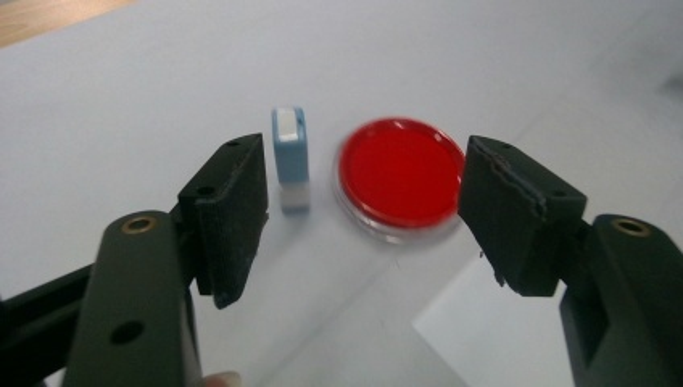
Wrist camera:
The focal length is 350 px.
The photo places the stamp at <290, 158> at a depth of 17 cm.
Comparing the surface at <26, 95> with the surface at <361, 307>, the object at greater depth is the surface at <26, 95>.
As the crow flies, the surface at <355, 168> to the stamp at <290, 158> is 4 cm.
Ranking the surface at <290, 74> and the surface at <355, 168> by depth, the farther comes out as the surface at <290, 74>.
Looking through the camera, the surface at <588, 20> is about 32 cm away.
